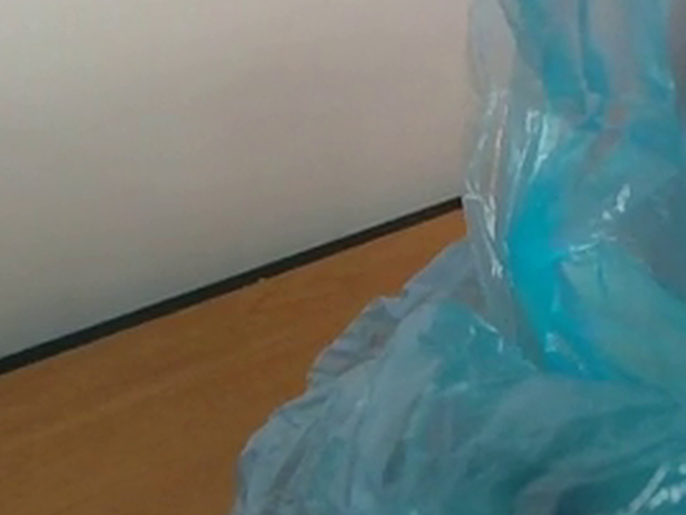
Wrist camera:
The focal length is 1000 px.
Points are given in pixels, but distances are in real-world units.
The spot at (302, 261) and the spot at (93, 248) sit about 15 cm from each other.
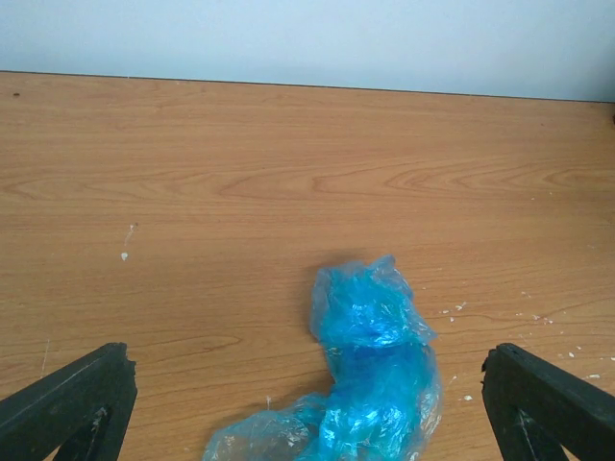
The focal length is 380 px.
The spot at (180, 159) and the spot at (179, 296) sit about 17 cm from each other.
